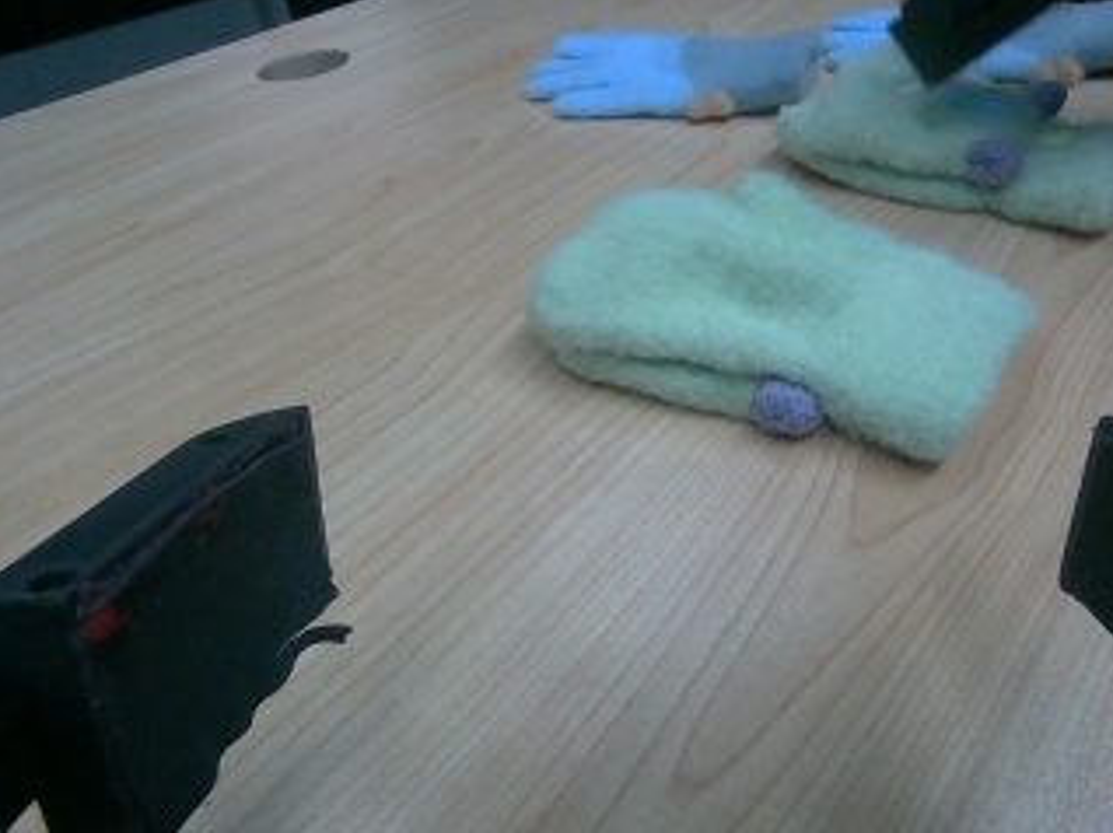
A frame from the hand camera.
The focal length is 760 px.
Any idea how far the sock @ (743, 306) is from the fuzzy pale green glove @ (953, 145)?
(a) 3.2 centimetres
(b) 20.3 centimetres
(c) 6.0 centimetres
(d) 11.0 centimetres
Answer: (d)
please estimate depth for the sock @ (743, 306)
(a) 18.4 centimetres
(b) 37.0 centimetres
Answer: (a)
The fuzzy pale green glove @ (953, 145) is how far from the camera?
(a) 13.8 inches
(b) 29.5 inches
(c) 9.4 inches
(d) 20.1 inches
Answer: (c)
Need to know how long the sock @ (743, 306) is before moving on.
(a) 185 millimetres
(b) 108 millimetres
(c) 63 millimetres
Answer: (b)
